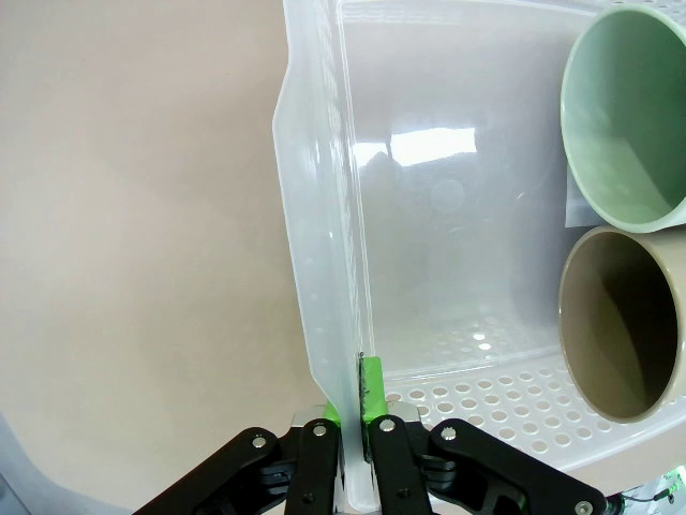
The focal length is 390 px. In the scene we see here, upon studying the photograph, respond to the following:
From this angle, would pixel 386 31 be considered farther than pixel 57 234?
No

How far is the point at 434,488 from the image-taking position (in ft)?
0.30

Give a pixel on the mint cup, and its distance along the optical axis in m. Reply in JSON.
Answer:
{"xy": [627, 119], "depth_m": 0.139}

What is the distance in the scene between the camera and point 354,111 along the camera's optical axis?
172mm

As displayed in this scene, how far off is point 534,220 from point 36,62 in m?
0.32

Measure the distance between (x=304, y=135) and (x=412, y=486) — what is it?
85mm

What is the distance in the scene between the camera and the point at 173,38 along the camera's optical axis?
6.56 inches

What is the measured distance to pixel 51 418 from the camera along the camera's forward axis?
0.29 metres

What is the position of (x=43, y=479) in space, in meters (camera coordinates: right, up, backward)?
(-0.398, -0.287, -0.345)

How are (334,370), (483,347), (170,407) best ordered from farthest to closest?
1. (170,407)
2. (483,347)
3. (334,370)

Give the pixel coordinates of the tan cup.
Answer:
(622, 323)

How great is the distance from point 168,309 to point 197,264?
0.131 ft

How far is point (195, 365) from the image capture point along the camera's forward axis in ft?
0.78

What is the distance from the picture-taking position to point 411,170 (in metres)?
0.18

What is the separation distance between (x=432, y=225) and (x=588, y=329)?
101mm

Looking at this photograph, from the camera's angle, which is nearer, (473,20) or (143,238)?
(473,20)

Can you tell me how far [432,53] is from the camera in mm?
161

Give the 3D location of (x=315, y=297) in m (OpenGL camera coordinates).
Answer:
(-0.007, -0.009, -0.096)

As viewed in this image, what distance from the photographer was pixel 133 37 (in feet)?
0.54
